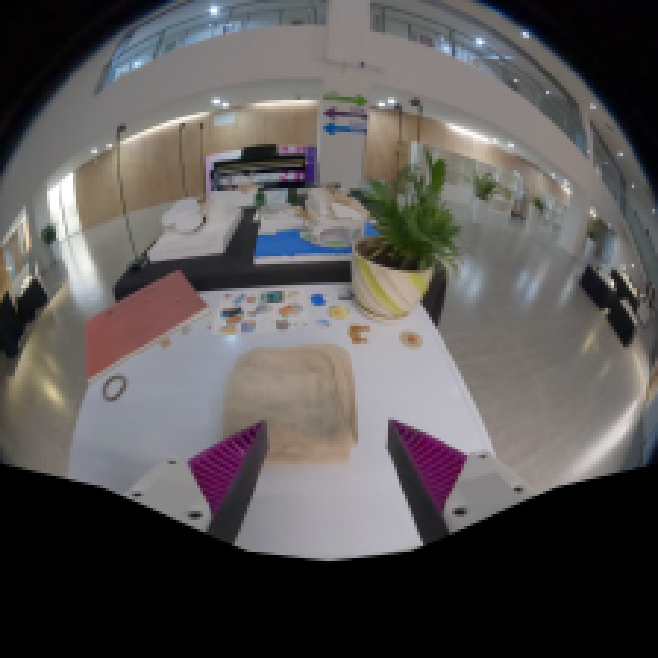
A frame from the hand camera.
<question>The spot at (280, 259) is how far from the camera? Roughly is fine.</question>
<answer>770 mm</answer>
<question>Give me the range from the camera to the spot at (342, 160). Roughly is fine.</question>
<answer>2869 mm</answer>
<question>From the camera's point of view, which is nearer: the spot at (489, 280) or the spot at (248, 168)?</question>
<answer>the spot at (489, 280)</answer>
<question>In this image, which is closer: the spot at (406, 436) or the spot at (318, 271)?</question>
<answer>the spot at (406, 436)</answer>
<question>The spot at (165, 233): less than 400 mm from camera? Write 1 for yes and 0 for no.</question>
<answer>0</answer>
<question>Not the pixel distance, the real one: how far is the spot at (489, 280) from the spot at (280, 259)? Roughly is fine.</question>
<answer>2682 mm</answer>
